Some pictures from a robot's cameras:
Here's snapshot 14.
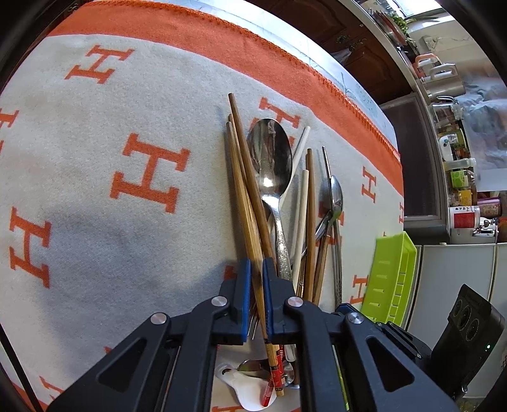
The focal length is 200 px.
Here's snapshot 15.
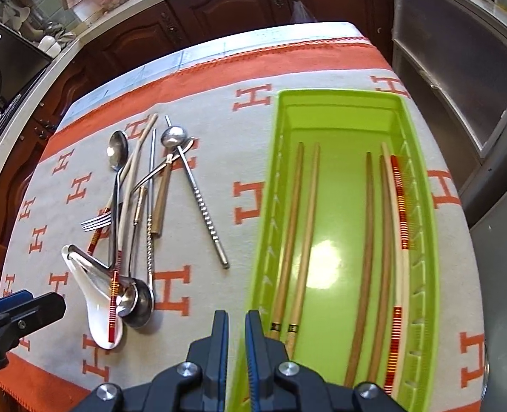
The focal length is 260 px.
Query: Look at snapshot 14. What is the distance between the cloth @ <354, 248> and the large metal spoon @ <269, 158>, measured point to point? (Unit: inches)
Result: The large metal spoon @ <269, 158> lies at a distance from the cloth @ <354, 248> of about 6.3 inches.
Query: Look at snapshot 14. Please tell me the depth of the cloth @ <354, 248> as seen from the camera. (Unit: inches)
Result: The distance from the camera to the cloth @ <354, 248> is 8.4 inches.
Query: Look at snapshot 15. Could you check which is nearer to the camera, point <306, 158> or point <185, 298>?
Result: Of point <306, 158> and point <185, 298>, nearest the camera position is point <185, 298>.
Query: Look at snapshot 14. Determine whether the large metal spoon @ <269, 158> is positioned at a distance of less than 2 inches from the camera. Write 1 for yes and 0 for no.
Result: 0
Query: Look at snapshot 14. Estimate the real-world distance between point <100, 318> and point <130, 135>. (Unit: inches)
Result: Taking depth into account, point <100, 318> and point <130, 135> are 4.8 inches apart.
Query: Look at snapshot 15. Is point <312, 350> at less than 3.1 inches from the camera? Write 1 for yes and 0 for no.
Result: 0
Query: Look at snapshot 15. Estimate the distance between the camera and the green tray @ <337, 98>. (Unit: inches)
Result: The distance between the lens and the green tray @ <337, 98> is 8.5 inches.
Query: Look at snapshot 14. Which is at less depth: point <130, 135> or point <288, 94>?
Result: Of point <130, 135> and point <288, 94>, the one in front from the camera's view is point <130, 135>.
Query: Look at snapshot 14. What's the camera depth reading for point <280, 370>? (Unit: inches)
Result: The distance from the camera to point <280, 370> comes out to 4.9 inches.
